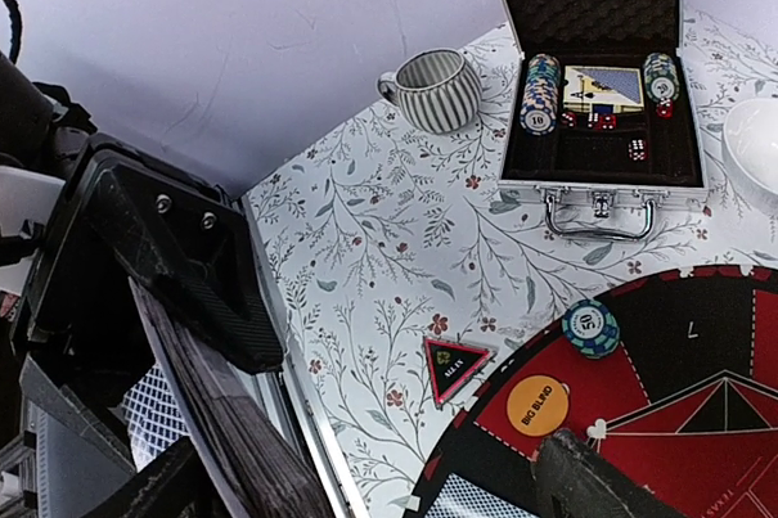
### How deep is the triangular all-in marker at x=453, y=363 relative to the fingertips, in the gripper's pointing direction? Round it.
21 cm.

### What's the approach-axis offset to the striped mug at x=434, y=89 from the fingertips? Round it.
41 cm.

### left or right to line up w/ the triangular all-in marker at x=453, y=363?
Right.

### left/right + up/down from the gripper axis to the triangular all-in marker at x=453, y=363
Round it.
7 cm right, 16 cm down.

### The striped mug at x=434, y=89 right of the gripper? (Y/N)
Y.

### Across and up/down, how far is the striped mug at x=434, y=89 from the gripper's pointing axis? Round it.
7 cm right, 4 cm up.

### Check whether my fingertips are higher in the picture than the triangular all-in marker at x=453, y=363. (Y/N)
N.

